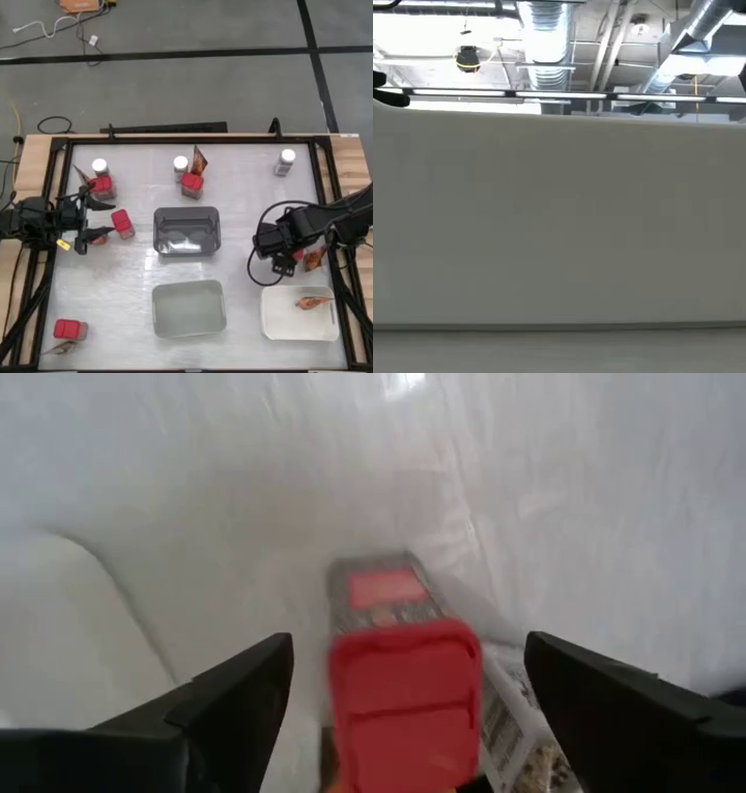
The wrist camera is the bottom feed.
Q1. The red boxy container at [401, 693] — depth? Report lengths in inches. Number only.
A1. 4.1

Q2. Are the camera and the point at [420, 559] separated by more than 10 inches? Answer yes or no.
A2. No

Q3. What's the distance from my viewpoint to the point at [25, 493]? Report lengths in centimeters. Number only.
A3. 15.3

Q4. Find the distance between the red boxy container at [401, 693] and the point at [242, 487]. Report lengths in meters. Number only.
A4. 0.113

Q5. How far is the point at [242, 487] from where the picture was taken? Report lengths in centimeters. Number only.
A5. 16.3

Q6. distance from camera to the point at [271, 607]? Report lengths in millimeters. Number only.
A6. 186

